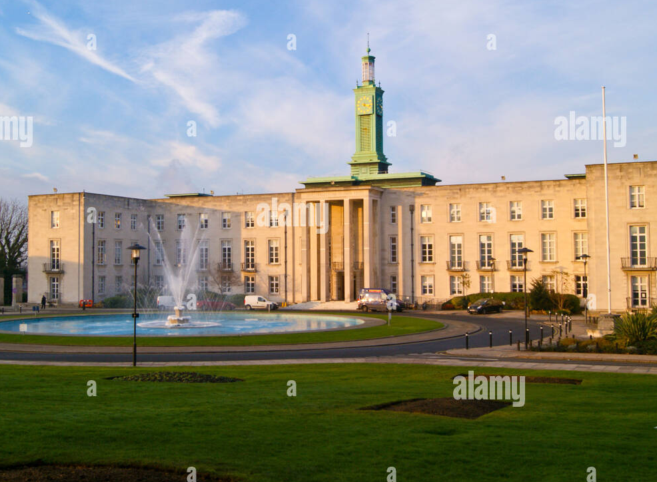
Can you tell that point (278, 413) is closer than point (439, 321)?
Yes

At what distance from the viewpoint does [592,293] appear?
62.5 meters

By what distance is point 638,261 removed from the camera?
61434 mm

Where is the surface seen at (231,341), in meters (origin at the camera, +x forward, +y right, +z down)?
(33.51, -4.68, 4.87)

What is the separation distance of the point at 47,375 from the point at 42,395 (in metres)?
4.83

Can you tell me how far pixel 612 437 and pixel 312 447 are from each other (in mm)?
5181

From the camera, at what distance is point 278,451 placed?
1046 centimetres

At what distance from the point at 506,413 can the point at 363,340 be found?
68.3ft

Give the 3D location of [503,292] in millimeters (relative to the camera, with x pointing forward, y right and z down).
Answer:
(69177, 17019, 5045)

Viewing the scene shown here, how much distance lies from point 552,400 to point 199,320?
1500 inches

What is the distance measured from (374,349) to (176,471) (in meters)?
23.0

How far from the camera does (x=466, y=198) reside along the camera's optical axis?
72.2 metres

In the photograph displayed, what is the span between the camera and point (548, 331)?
4231cm

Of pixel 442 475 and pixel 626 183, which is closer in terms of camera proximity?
pixel 442 475

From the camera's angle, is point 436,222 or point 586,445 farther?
point 436,222

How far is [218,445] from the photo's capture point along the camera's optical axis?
35.4 feet

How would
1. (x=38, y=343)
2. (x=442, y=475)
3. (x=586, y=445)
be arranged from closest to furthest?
(x=442, y=475), (x=586, y=445), (x=38, y=343)

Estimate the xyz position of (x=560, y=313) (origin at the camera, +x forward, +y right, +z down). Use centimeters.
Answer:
(5711, 1859, 581)

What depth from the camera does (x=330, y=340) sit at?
35038 millimetres

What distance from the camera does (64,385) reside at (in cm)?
1759

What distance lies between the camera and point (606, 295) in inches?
2422

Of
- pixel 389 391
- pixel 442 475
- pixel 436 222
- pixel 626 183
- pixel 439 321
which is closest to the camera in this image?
pixel 442 475

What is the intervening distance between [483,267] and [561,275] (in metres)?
7.56
